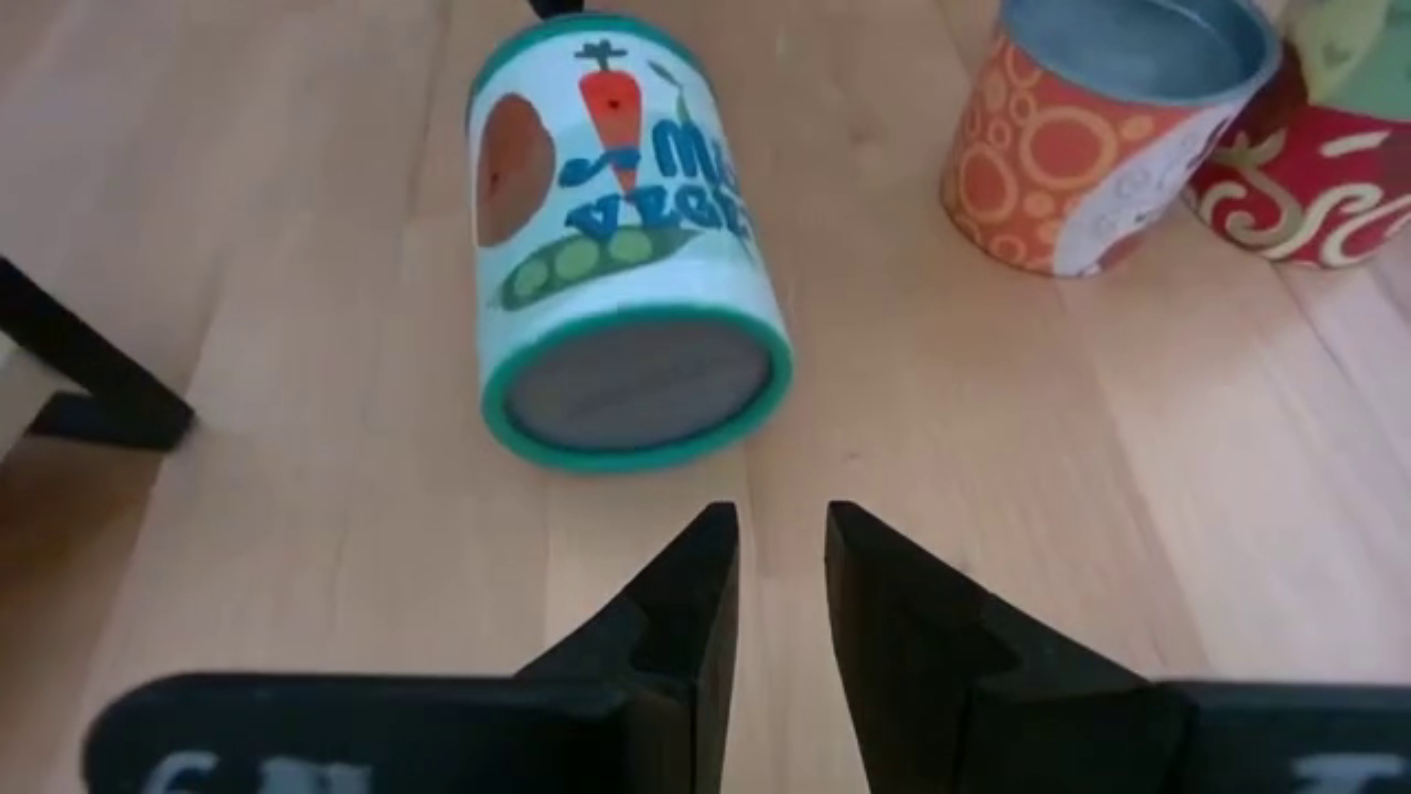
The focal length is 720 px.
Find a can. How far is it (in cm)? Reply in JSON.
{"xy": [1118, 78], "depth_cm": 16.7}
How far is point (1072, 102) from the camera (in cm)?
16.2
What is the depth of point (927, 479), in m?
0.170
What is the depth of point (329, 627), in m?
0.150
